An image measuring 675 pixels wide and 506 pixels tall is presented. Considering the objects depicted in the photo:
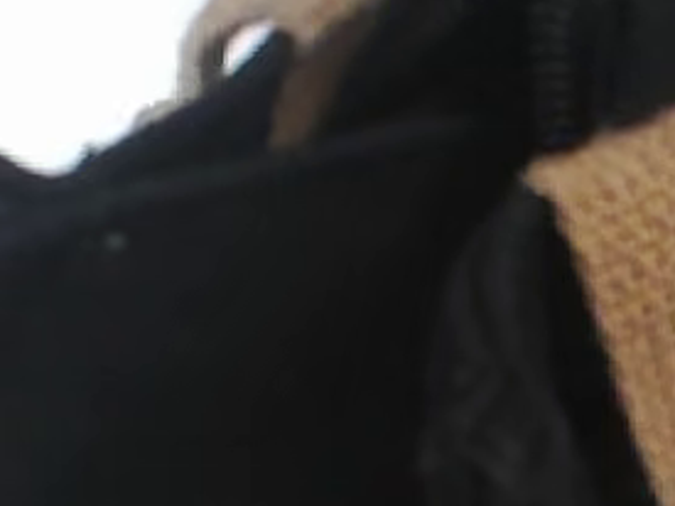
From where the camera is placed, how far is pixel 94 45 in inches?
12.11

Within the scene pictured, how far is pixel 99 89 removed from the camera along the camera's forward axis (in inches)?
11.71

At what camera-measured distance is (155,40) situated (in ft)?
1.008

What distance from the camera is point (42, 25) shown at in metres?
0.312
